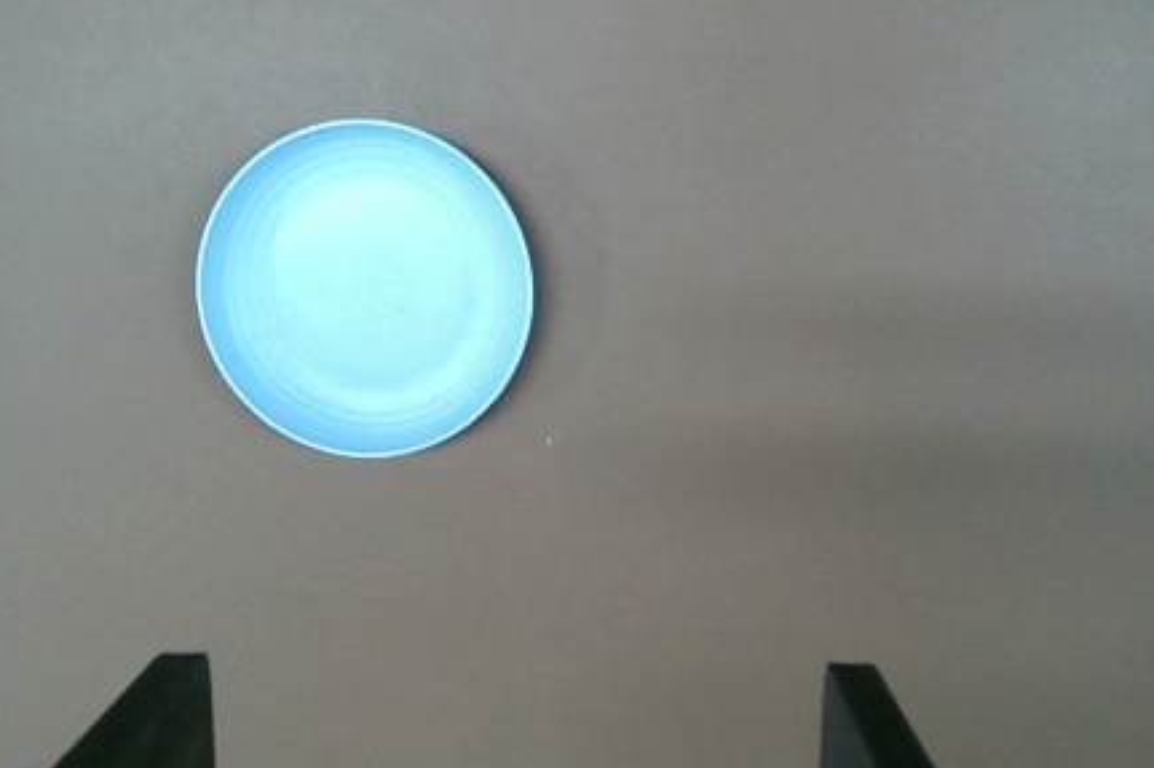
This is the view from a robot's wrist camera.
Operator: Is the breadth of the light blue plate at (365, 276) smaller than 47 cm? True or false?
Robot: true
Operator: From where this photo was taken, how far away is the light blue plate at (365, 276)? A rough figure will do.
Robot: about 62 cm
